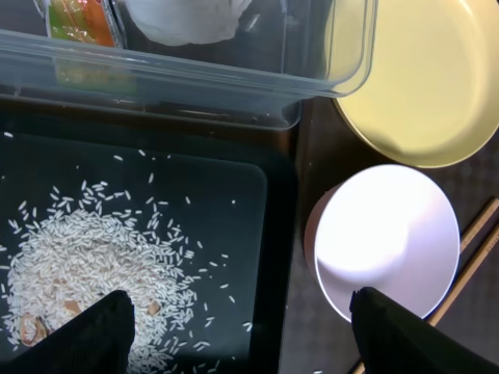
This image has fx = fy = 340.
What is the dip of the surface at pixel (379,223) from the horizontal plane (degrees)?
12 degrees
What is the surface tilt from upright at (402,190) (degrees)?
25 degrees
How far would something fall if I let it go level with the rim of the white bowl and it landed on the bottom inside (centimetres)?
4.2 cm
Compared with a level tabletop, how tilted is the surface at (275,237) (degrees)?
24 degrees
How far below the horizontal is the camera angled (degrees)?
75 degrees
